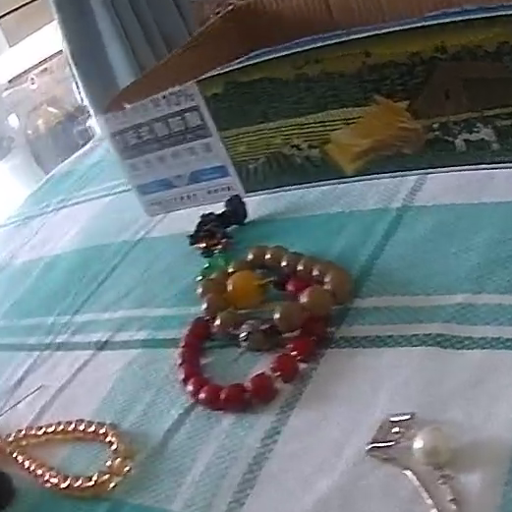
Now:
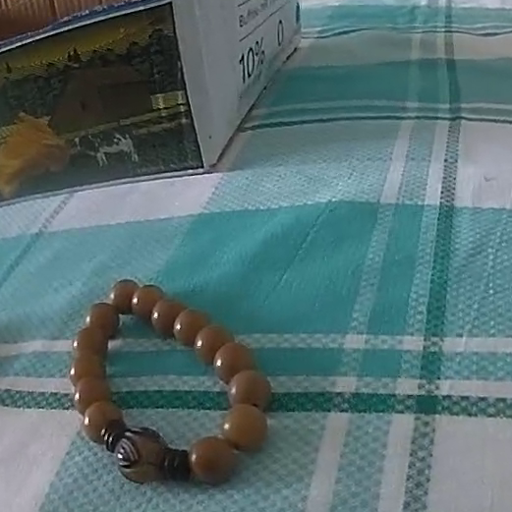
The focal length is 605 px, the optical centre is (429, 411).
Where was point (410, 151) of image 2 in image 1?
out of view
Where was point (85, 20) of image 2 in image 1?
[454, 16]
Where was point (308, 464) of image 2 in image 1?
out of view
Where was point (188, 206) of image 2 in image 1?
out of view
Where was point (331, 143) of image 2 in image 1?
out of view
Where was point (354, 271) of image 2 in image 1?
out of view
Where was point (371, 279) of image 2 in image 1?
out of view
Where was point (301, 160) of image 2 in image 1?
out of view
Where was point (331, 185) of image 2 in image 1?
out of view
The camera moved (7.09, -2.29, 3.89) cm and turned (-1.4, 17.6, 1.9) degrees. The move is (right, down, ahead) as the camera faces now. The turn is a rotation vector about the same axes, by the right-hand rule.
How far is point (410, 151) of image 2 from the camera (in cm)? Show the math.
In image 1: out of view, so can't triangulate
Estimated depth ≈ 23.3 cm
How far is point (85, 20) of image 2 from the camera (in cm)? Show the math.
In image 1: (454, 16)
Lens distortion: too large to triangulate
Estimated depth ≈ 16.6 cm
